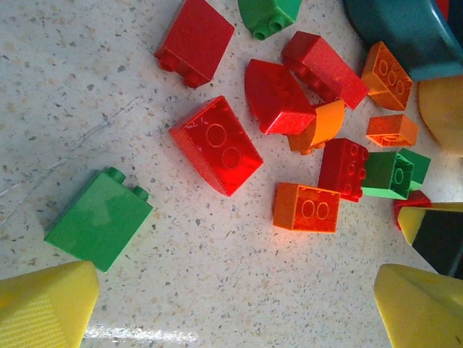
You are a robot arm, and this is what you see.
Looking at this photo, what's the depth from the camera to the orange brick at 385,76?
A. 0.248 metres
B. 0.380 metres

A.

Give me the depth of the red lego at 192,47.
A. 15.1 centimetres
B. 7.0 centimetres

A.

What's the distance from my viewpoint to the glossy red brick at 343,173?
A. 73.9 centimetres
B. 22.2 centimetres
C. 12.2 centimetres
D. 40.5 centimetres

B.

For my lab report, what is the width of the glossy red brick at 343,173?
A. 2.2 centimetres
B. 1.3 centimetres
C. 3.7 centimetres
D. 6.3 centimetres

C.

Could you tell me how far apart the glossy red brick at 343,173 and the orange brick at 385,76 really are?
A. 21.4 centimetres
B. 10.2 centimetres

B.

